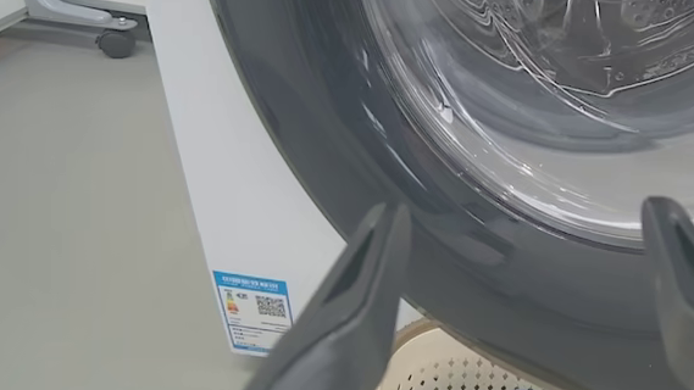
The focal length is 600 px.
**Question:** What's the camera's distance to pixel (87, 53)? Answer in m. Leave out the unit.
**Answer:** 1.229

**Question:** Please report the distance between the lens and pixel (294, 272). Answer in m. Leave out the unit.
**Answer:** 0.545

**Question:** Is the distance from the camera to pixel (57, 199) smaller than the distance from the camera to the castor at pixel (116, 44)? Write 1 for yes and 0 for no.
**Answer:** 1

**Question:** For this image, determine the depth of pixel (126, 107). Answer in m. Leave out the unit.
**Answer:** 1.071

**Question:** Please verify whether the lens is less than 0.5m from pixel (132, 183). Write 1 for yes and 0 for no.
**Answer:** 0

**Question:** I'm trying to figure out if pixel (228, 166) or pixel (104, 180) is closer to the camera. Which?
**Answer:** pixel (228, 166)

